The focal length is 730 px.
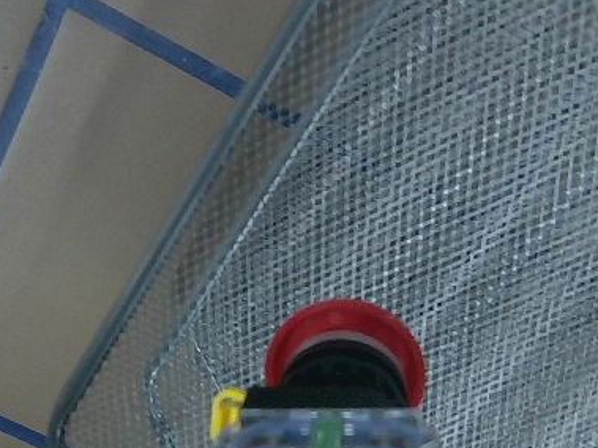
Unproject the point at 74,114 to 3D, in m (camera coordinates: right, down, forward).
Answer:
(-0.112, -0.055, 0.366)

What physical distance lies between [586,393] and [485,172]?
12.1cm

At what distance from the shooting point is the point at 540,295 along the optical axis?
0.348m

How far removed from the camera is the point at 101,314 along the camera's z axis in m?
0.399

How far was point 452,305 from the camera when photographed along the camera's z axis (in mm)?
349

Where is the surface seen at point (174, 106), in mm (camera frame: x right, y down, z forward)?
(-62, -58, 366)

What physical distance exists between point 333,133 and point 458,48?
6.6cm

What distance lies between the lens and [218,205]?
0.371 meters

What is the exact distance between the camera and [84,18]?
0.353 metres

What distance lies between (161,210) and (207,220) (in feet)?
0.089

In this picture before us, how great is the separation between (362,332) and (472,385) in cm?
17.8

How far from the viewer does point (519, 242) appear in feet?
1.124

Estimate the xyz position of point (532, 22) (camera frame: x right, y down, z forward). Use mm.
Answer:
(100, -86, 326)

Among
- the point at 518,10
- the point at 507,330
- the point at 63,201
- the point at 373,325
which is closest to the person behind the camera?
the point at 373,325

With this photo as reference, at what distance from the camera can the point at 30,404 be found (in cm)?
41.6

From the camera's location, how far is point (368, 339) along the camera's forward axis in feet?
0.646

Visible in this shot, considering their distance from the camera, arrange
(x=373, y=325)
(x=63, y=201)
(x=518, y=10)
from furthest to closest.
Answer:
(x=63, y=201), (x=518, y=10), (x=373, y=325)

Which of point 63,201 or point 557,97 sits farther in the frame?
point 63,201

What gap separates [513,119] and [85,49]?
0.203 m

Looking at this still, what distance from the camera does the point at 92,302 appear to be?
397 millimetres

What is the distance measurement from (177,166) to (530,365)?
0.656 feet

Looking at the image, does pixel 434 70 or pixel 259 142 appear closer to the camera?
pixel 434 70

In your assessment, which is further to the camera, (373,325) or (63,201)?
(63,201)
